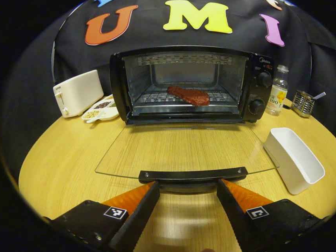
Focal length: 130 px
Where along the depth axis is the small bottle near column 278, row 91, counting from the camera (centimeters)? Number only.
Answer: 23.7
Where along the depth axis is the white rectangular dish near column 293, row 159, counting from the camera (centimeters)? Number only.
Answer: 10.0
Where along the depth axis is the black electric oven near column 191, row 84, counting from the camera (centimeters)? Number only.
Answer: 40.9
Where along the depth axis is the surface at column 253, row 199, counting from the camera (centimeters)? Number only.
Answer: 7.3
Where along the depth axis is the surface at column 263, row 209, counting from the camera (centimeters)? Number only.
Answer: 4.9
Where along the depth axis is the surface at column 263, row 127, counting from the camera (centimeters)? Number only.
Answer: 24.2
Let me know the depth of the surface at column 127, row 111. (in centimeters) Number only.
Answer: 27.5
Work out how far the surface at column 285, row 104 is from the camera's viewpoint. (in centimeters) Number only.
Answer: 34.8
